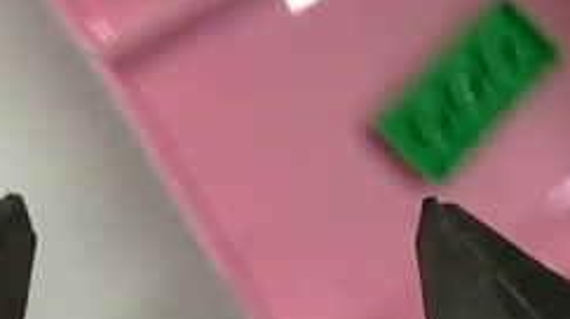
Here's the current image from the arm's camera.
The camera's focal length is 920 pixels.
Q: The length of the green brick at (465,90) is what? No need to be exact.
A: 0.06 meters
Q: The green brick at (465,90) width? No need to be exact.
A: 0.03 meters
